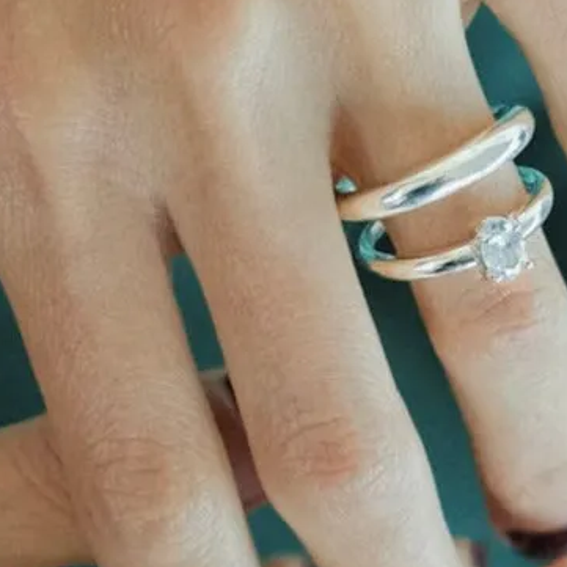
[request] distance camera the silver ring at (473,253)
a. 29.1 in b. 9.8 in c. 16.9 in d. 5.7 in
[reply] b.
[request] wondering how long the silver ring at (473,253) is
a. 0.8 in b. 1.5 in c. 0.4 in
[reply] a.
